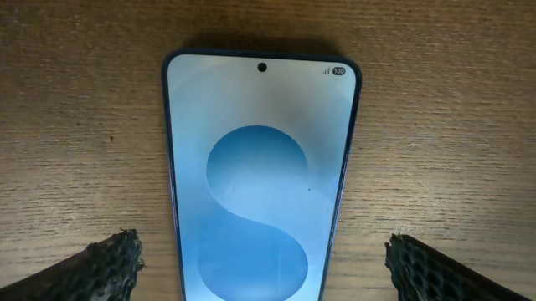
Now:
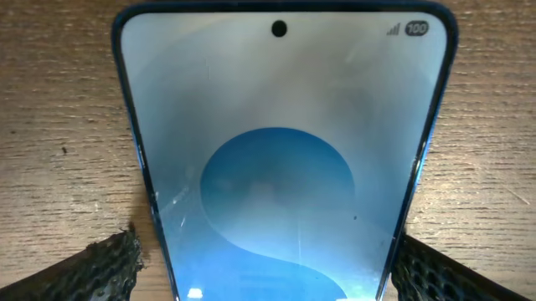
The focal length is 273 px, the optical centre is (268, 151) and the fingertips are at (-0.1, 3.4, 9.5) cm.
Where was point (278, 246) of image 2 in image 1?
[257, 211]
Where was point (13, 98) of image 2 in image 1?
[84, 101]
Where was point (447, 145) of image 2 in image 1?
[369, 144]
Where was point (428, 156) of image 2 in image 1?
[357, 150]
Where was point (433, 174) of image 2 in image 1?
[362, 163]
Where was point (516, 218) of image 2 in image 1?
[418, 197]
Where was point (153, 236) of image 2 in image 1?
[167, 206]
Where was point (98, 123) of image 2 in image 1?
[139, 120]
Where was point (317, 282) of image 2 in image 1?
[285, 240]
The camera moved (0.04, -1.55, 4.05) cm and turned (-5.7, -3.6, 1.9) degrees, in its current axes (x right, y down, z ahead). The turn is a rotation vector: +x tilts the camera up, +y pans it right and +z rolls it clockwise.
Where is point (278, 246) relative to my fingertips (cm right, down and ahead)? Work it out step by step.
Match in image 1: (257, 211)
Lens distortion: small
With the camera's turn undone = (257, 211) rotated by (5.7, 3.6, -1.9) degrees = (276, 183)
Shift in y = 183 − 246 = -63 px
Pixels from centre = 183 − 151 = 32 px
Depth = (focal length × move down − pixels from centre × move ahead) / shift = (273 × (-1.55) − 32 × 4.05) / (-63) = (-423.15 − 129.6) / (-63) = -552.75 / (-63) = 8.8 cm
Right of the camera = (x − centre x) × depth / focal length = (278 − 268) × 8.8 / 273 = 0.3 cm
Down from the camera = (y − centre y) × depth / focal length = (246 − 151) × 8.8 / 273 = 3.1 cm
From the fingertips = (right, down, depth) − fingertips = (0.3, 3.1, 8.8) − (-0.1, 3.4, 9.5) = (0.4, -0.3, -0.7) cm
Would closing now pinch that exact spot? yes
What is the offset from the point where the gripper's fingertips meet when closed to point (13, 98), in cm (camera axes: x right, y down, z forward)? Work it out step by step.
Match in image 1: (84, 101)
Lens distortion: small
With the camera's turn undone = (84, 101) rotated by (5.7, 3.6, -1.9) degrees = (102, 81)
Shift in x = 102 − 13 = 89 px
Pixels from centre = 102 − 268 = -166 px
Depth = (focal length × move right − pixels from centre × move ahead) / shift = (273 × 0.04 − (-166) × 4.05) / 89 = (10.92 − (-672.3)) / 89 = 683.22 / 89 = 7.7 cm
Right of the camera = (x − centre x) × depth / focal length = (13 − 268) × 7.7 / 273 = -7.2 cm
Down from the camera = (y − centre y) × depth / focal length = (98 − 151) × 7.7 / 273 = -1.5 cm
From the fingertips = (right, down, depth) − fingertips = (-7.2, -1.5, 7.7) − (-0.1, 3.4, 9.5) = (-7.1, -4.9, -1.8) cm
Would closing now pinch that exact spot? no
